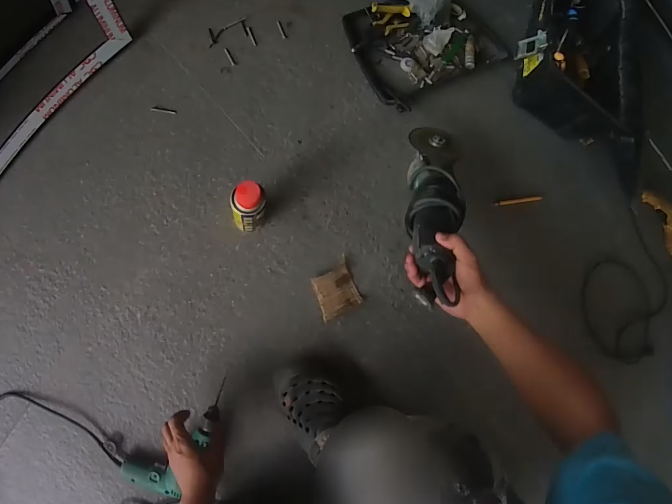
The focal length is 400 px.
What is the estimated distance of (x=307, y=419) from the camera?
1.980 feet

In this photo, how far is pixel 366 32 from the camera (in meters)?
0.781

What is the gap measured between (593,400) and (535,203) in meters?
0.572

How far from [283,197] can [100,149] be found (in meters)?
0.374

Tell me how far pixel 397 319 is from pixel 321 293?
152 mm

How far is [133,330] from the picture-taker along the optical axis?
630 millimetres

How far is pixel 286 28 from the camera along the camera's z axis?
0.753 metres

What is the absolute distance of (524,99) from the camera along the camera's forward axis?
802 millimetres

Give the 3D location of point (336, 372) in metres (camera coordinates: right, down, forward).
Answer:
(0.000, 0.211, 0.684)

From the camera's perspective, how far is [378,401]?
2.294 feet

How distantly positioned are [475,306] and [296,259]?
326 mm

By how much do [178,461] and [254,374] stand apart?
0.216 metres

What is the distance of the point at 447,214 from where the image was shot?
0.560 meters

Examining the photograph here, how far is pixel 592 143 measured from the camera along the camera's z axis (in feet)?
2.875

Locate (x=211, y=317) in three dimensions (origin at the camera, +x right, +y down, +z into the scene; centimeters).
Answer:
(-21.4, 10.8, 65.9)

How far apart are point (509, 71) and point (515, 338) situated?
2.404 feet

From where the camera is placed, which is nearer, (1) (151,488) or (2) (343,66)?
(1) (151,488)

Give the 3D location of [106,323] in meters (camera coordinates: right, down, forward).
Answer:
(-0.408, 0.111, 0.617)

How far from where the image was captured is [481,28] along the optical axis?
2.832 ft
